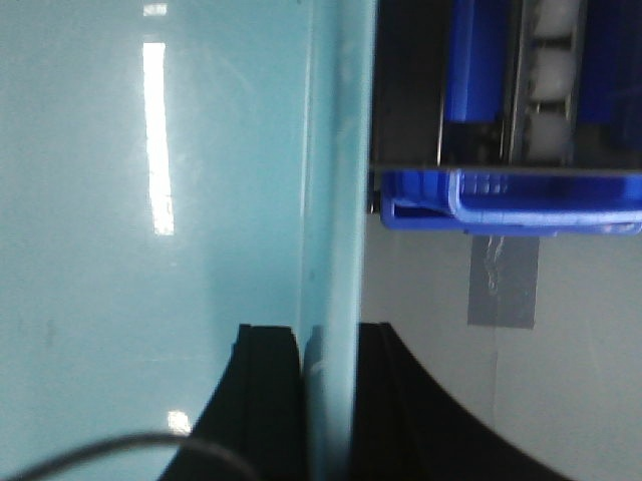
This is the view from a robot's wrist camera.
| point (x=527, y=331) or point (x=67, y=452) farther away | point (x=527, y=331) |
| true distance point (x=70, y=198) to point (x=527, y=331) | 39.0in |
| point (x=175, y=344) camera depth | 8.7in |
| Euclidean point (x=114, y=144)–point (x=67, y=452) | 5.8in |
